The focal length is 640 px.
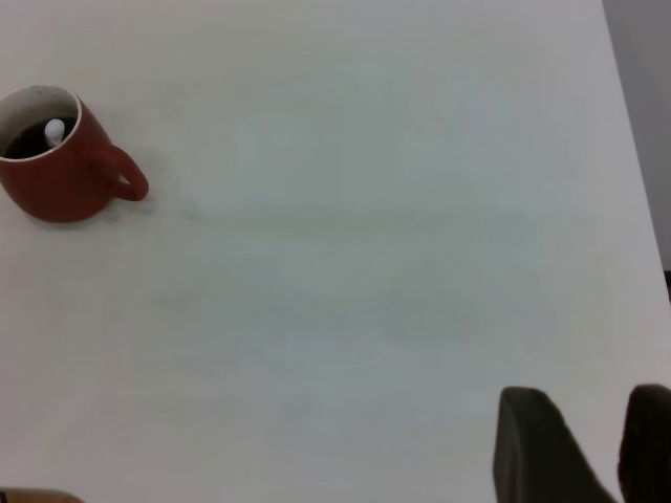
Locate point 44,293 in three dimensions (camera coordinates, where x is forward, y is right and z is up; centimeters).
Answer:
(53.2, -23.6, -3.1)

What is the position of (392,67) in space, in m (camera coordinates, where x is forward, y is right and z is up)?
(0.654, 0.064, 0.194)

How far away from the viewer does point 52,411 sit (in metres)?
0.484

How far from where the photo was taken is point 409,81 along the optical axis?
25.40 inches

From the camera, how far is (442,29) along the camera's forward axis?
2.231 feet

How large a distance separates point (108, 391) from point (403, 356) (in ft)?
0.750

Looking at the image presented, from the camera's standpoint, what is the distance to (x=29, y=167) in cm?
49.9

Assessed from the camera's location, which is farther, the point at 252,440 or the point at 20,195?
the point at 20,195

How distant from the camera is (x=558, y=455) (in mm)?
97

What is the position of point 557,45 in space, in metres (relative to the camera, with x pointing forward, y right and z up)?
(0.670, 0.237, 0.220)

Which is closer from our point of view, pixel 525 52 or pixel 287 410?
pixel 287 410

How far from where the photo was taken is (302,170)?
592 millimetres

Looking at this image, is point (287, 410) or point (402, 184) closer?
point (287, 410)

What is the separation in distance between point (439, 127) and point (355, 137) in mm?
82

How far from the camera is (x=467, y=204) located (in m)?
0.574

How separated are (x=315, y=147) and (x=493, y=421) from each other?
0.294 meters

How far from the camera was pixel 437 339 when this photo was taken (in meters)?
0.511

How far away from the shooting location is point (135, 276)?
1.770 feet

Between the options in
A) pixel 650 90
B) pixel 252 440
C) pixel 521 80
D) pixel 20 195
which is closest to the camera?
pixel 252 440

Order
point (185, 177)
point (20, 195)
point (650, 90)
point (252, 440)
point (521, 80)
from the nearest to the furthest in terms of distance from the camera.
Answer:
point (252, 440), point (20, 195), point (185, 177), point (521, 80), point (650, 90)

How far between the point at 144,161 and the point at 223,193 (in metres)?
0.084

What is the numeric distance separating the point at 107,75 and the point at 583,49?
19.21 inches

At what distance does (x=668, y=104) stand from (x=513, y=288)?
1.406ft
